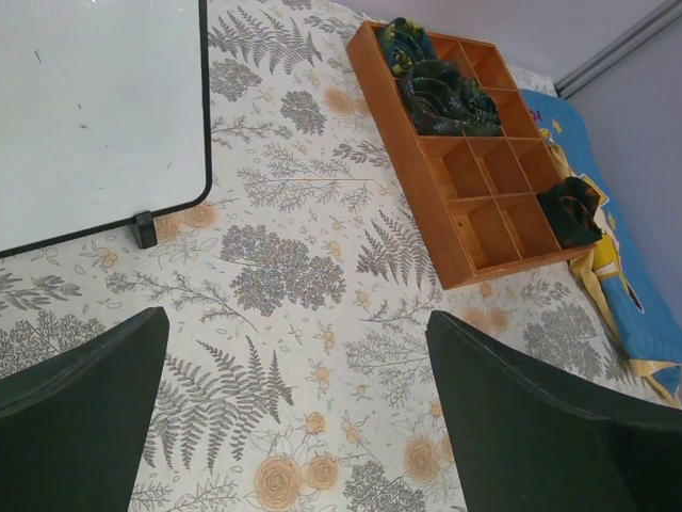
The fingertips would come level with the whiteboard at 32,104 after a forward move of 16.6 centimeters.
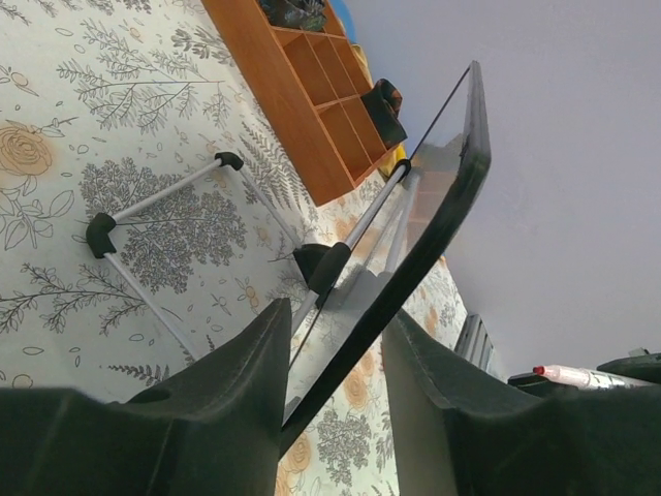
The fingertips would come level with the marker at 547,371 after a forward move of 0.8 centimeters.
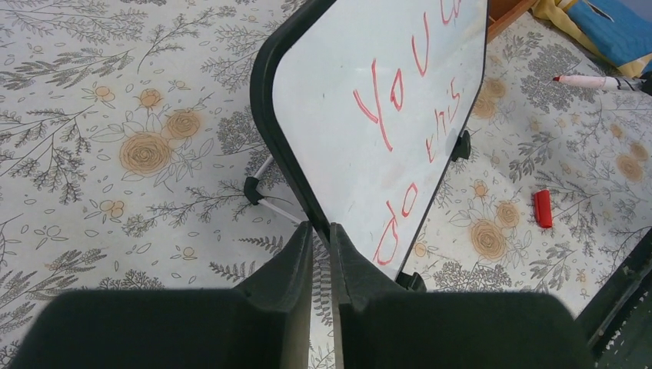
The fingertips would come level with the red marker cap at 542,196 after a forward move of 13.8 centimeters.
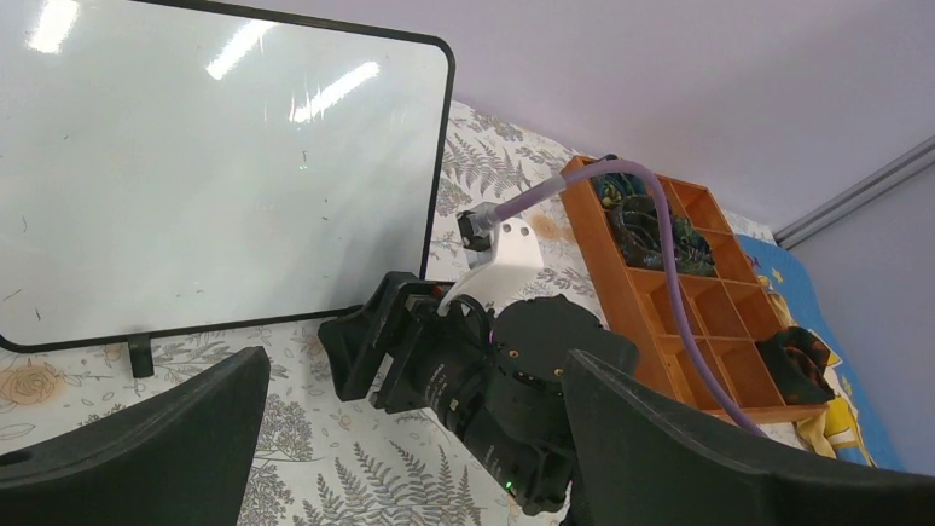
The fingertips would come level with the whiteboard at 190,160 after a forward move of 18.5 centimeters.
